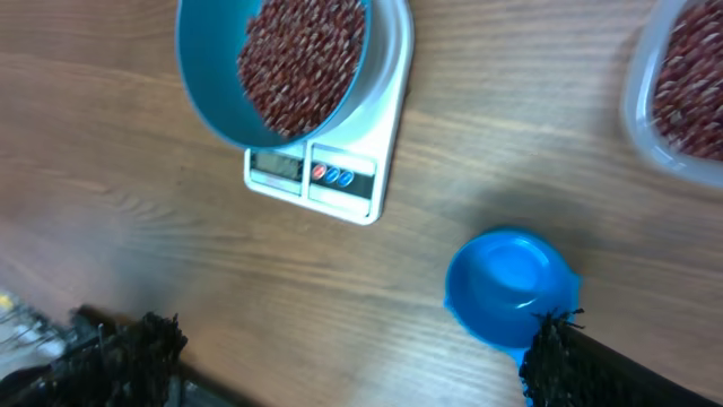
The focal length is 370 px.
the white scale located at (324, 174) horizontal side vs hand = left
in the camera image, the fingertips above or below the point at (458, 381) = above
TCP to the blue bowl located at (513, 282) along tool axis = 171 mm
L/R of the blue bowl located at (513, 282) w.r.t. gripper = right
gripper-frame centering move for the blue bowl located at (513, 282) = 124 mm to the right, 110 mm down
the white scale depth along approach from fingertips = 252 mm
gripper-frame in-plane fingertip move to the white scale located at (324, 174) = 33 mm to the left, 48 mm down
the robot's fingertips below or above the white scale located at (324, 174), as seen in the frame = below
